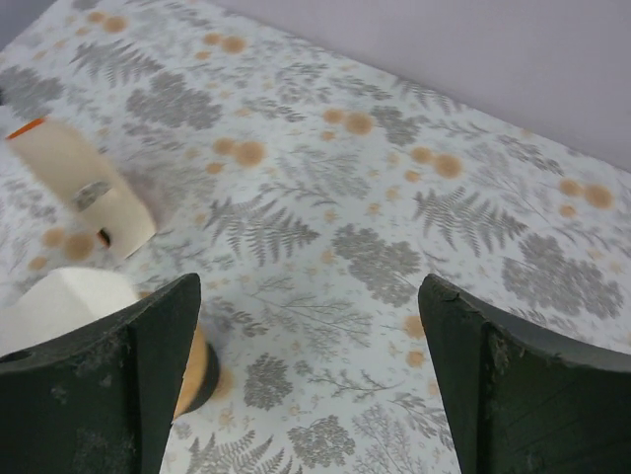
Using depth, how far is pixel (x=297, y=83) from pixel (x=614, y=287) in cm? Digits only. 53.6
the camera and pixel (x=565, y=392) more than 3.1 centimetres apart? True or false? true
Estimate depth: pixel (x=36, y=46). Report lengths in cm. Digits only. 64.6
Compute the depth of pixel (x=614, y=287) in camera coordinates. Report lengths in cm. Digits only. 49.8
